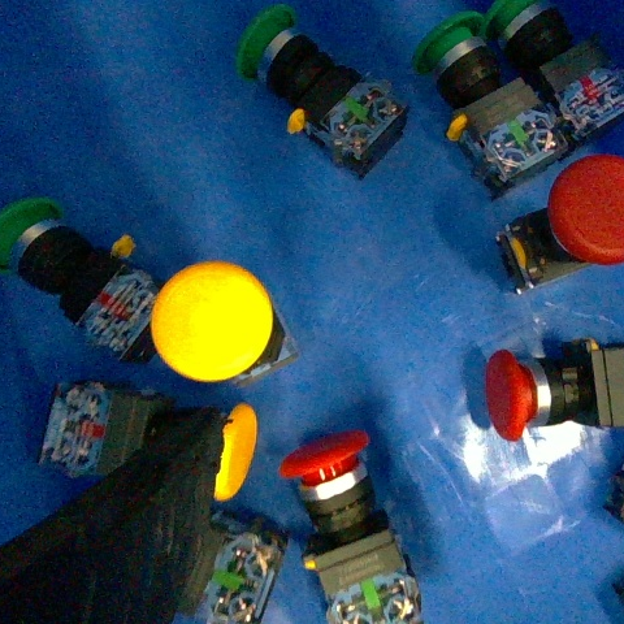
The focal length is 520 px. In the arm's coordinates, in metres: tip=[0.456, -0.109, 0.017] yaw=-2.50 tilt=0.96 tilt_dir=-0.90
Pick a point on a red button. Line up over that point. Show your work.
Red button: at (328, 458)
Going straight down, the gripper lands at: (412, 502)
Gap right in the picture ≈ -0.033 m
Gap up in the picture ≈ 0.012 m
Picture right, in the arm's axes = (cos(yaw), sin(yaw)) = (cos(-2.50), sin(-2.50)) = (-0.801, -0.598)
Picture up, in the arm's axes = (-sin(yaw), cos(yaw)) = (0.598, -0.801)
Move = gap right × picture right + gap up × picture up = -0.033 × (-0.801, -0.598) + 0.012 × (0.598, -0.801) = (0.034, 0.010) m
Target = tip + move = (0.456, -0.109) + (0.034, 0.010) = (0.490, -0.099) m
Length of the move = √(0.034² + 0.010²) = 0.035 m
Lined up already (within 0.02 m)? 0.035 ≥ 0.02, so no
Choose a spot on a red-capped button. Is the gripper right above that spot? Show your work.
Red-capped button: at (605, 204)
Going straight down, the gripper lands at: (412, 502)
Gap right in the picture ≈ 0.061 m
Gap up in the picture ≈ 0.085 m
Picture right, in the arm's axes = (cos(yaw), sin(yaw)) = (cos(-2.50), sin(-2.50)) = (-0.801, -0.598)
Picture up, in the arm's axes = (-sin(yaw), cos(yaw)) = (0.598, -0.801)
Move = gap right × picture right + gap up × picture up = 0.061 × (-0.801, -0.598) + 0.085 × (0.598, -0.801) = (0.002, -0.105) m
Target = tip + move = (0.456, -0.109) + (0.002, -0.105) = (0.458, -0.214) m
Length of the move = √(0.002² + (-0.105)²) = 0.105 m
Lined up (within 0.02 m)? 0.105 ≥ 0.02, so no
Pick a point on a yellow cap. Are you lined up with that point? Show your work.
Yellow cap: at (212, 308)
Going straight down, the gripper lands at: (412, 502)
Gap right in the picture ≈ -0.065 m
Gap up in the picture ≈ 0.046 m
Picture right, in the arm's axes = (cos(yaw), sin(yaw)) = (cos(-2.50), sin(-2.50)) = (-0.801, -0.598)
Picture up, in the arm's axes = (-sin(yaw), cos(yaw)) = (0.598, -0.801)
Move = gap right × picture right + gap up × picture up = -0.065 × (-0.801, -0.598) + 0.046 × (0.598, -0.801) = (0.080, 0.002) m
Target = tip + move = (0.456, -0.109) + (0.080, 0.002) = (0.536, -0.107) m
Length of the move = √(0.080² + 0.002²) = 0.080 m
Lined up (within 0.02 m)? 0.080 ≥ 0.02, so no
